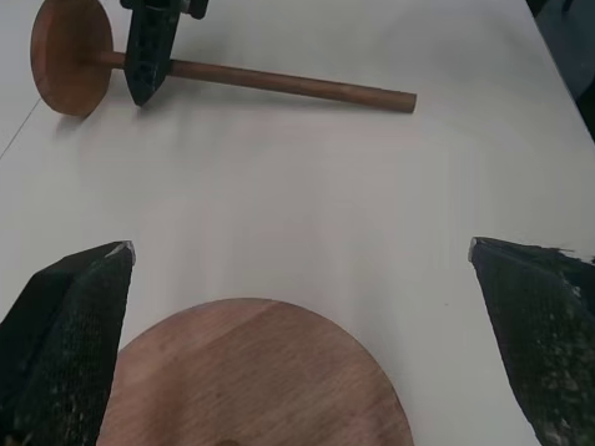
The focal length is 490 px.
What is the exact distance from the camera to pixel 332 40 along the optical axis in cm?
38.1

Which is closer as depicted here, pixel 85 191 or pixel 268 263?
pixel 268 263

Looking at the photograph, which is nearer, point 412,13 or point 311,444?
point 311,444

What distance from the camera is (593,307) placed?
7.1 cm

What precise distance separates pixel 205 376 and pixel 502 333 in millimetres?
147

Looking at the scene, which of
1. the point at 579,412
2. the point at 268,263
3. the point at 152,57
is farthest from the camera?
the point at 152,57

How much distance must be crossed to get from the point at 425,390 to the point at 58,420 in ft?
0.566

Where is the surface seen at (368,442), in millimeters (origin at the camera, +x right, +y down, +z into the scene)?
(26, 83, 188)

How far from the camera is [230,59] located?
0.384 meters

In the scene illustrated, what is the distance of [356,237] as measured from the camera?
0.263m

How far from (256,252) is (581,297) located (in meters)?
0.201

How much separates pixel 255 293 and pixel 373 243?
0.217 feet

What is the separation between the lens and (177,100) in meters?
0.360

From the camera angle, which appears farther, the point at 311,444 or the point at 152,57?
the point at 152,57

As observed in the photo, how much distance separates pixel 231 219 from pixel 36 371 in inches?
8.82

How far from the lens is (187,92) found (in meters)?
0.364

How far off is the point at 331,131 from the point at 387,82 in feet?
0.197

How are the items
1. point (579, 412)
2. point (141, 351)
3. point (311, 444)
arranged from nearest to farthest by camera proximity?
point (579, 412) < point (311, 444) < point (141, 351)

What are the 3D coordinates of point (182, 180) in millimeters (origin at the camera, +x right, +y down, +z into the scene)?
(-73, -27, 307)

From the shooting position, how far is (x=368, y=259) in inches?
9.95

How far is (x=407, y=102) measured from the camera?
1.026ft

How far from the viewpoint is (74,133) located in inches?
13.97

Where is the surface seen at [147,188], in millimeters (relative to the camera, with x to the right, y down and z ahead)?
(-95, -22, 307)
